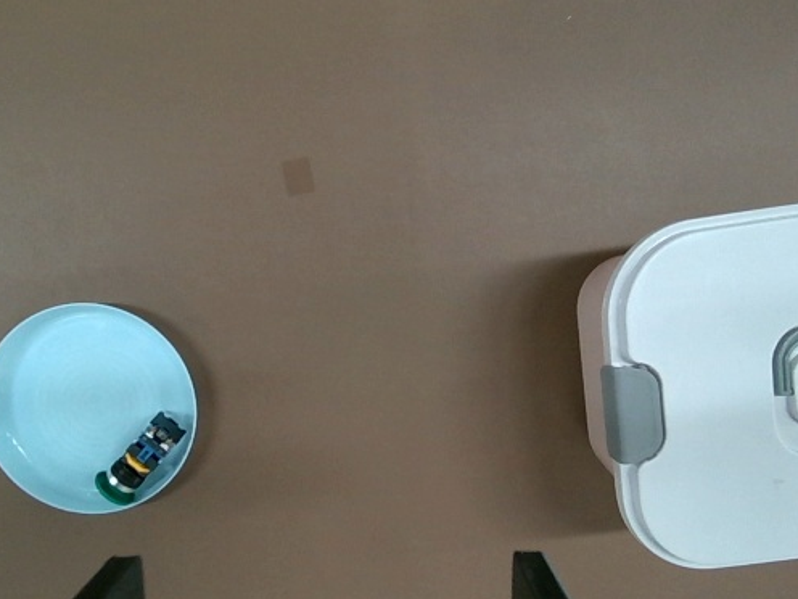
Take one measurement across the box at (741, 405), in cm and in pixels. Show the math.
Physical size ~ 23.4 cm
Edges: (726, 215), (754, 563)
Size in pixels = sqrt((754 - 726)**2 + (563 - 215)**2) = 349 px
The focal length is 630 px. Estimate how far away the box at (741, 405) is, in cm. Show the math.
Depth = focal length * physical size / size in pixels = 630 * 23.4 / 349 = 42.2 cm
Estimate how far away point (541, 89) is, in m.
0.530
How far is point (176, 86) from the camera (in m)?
0.525
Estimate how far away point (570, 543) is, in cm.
57.2
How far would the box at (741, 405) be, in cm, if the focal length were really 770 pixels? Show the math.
Depth = focal length * physical size / size in pixels = 770 * 23.4 / 349 = 51.6 cm
